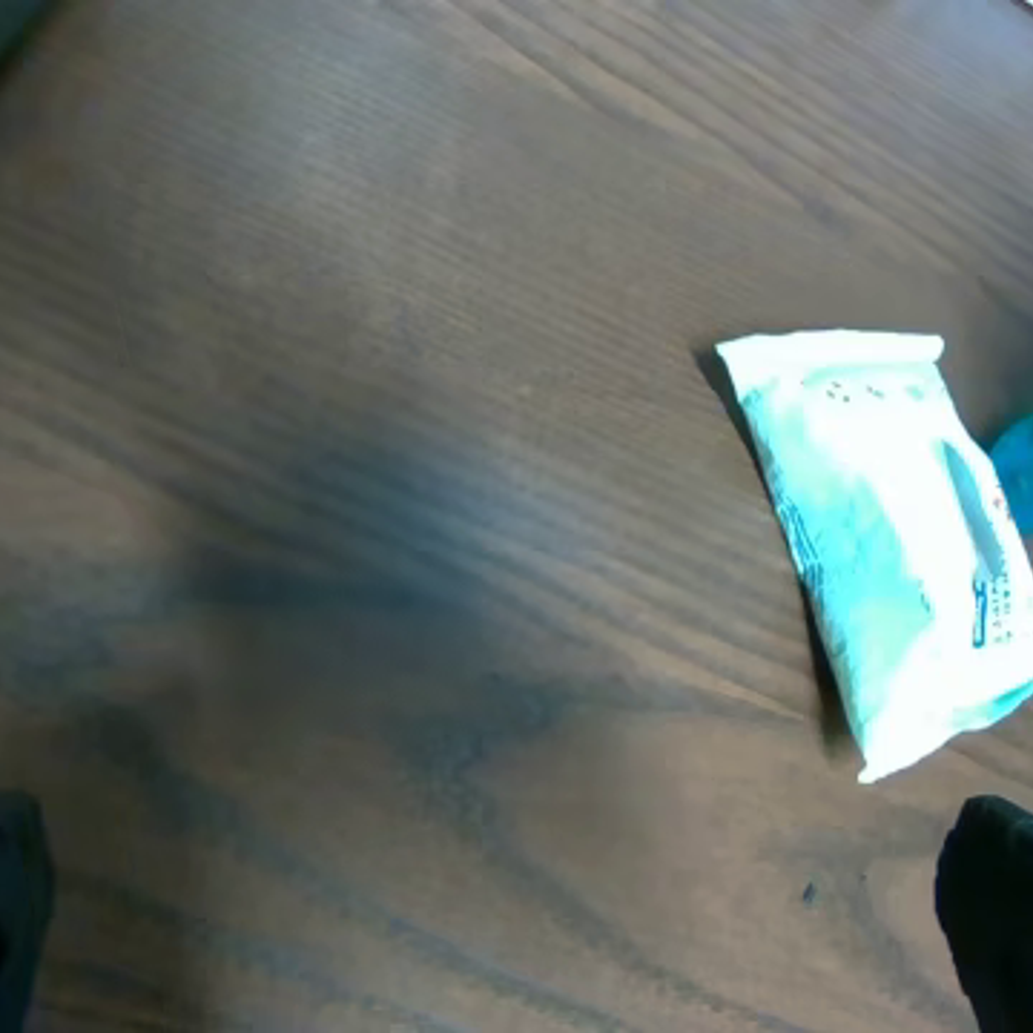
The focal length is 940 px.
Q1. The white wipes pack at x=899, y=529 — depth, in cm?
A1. 24 cm

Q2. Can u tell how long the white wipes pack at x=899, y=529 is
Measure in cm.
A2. 11 cm

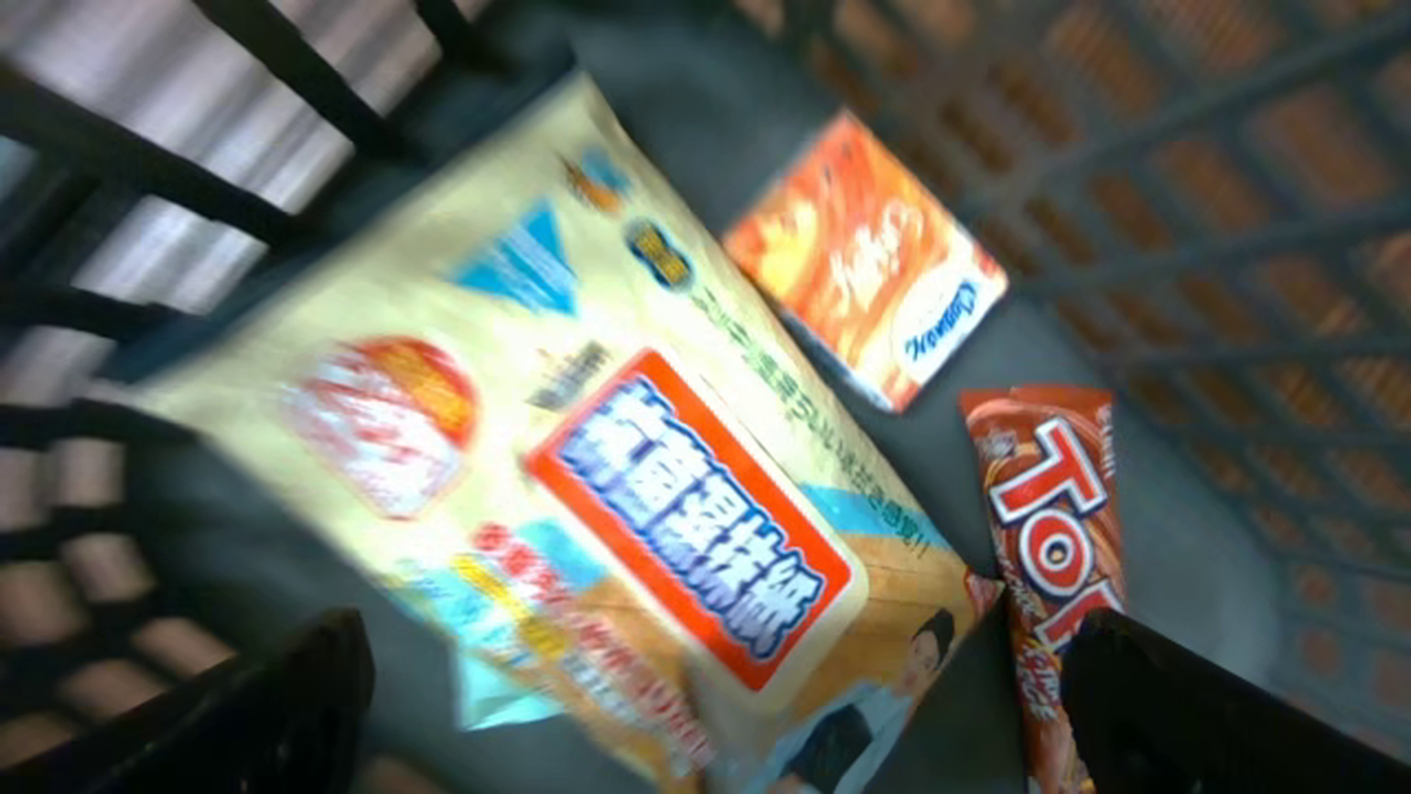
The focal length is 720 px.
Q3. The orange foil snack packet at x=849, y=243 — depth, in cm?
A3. 20 cm

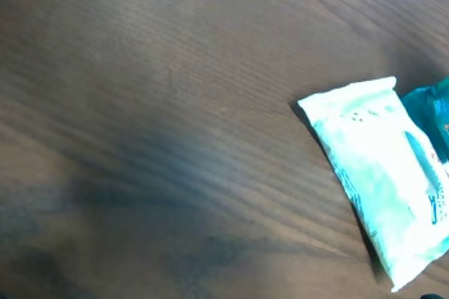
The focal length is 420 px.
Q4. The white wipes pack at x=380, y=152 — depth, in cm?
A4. 24 cm

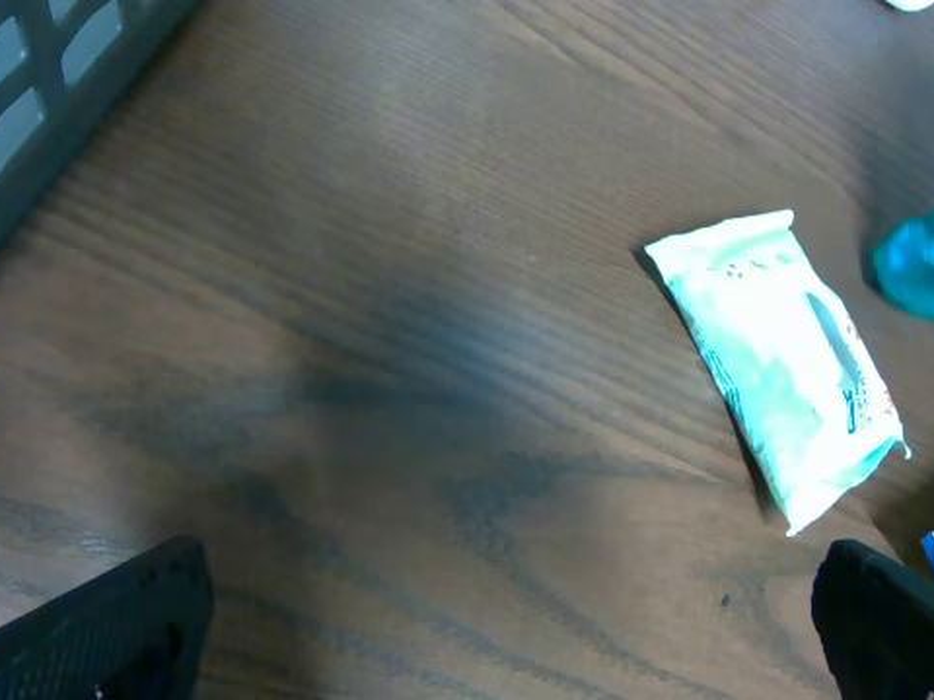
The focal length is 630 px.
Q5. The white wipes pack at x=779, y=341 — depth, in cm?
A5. 24 cm

